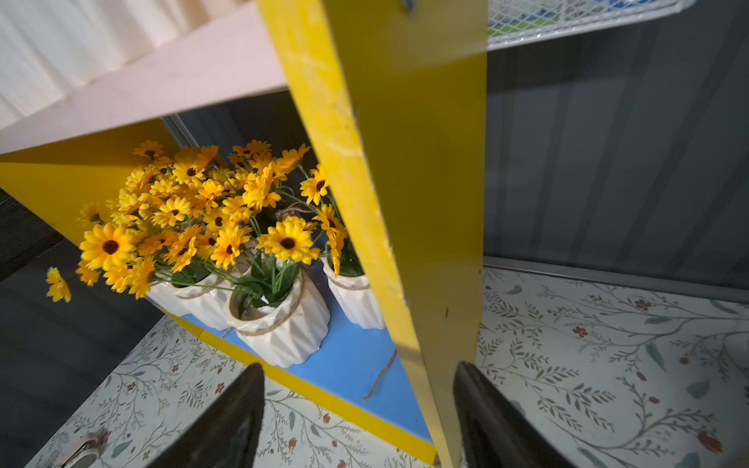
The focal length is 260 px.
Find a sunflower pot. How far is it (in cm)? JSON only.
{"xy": [284, 332], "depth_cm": 24.6}
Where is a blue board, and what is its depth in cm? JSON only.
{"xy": [341, 369], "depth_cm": 27.1}
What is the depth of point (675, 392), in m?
0.30
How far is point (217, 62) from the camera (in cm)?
6.4
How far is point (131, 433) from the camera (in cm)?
44.1
